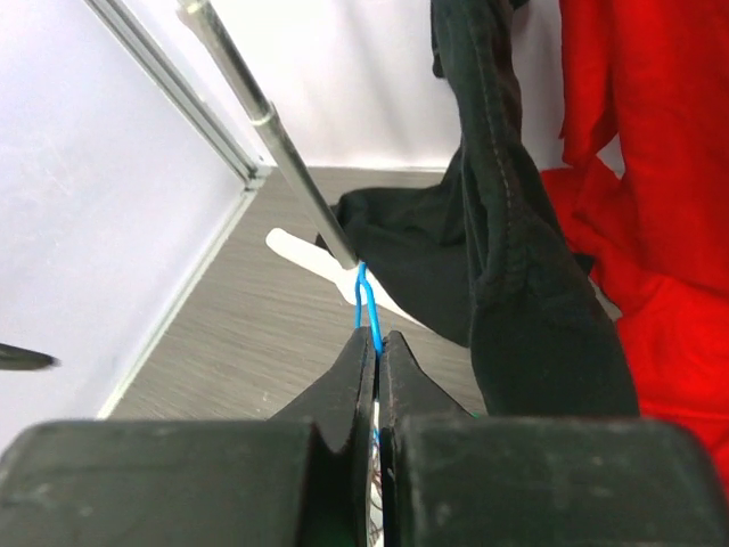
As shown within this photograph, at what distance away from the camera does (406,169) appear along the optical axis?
0.729 metres

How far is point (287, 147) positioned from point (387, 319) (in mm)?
230

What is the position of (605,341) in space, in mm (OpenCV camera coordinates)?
(94, 26, 187)

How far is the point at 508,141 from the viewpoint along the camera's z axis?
14.4cm

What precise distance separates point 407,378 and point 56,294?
75.8cm

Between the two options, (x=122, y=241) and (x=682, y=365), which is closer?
(x=682, y=365)

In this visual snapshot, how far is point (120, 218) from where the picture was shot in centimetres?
77.1

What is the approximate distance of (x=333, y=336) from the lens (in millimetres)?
603

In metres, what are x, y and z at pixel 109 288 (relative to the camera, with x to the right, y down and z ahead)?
(-0.392, 0.024, 0.774)

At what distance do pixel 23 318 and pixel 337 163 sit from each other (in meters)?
0.501

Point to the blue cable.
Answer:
[365,299]

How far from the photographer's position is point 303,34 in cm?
61.7

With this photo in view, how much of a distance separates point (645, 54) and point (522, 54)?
19.0cm

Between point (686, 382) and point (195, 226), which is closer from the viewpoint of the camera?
point (686, 382)

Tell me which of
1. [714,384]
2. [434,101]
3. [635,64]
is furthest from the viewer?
[434,101]

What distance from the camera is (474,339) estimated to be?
188 mm

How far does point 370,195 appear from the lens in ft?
2.195

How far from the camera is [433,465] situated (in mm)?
33
